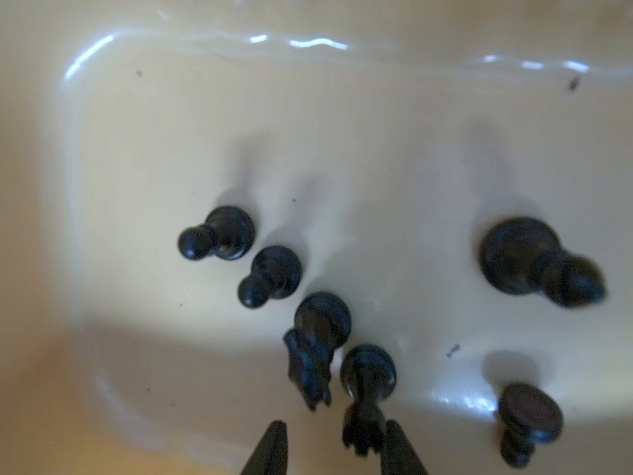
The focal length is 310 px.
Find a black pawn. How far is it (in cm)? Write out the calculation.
Location: (274, 279)
Edges: (256, 307), (289, 248)
Size in the image = √((289 − 256)² + (307 − 248)²) = 68 px
True size ≈ 1.9 cm
Distance = focal length × true size ÷ size in the image = 310 × 1.9 ÷ 68 = 8.7 cm
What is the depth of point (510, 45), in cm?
7.6
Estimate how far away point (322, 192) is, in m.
0.09
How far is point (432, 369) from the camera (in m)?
0.10
